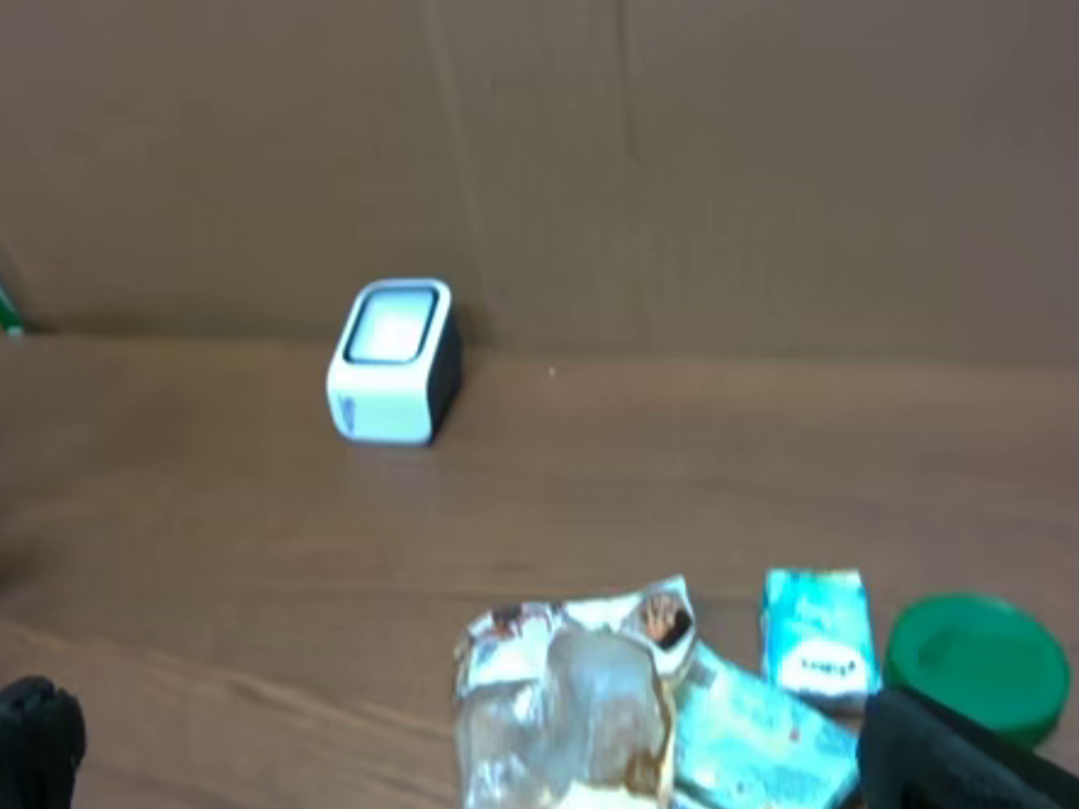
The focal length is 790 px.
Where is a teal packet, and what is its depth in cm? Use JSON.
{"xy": [817, 657], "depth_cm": 40.0}
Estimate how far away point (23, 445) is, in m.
0.776
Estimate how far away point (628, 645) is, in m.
0.405
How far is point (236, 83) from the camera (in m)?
0.677
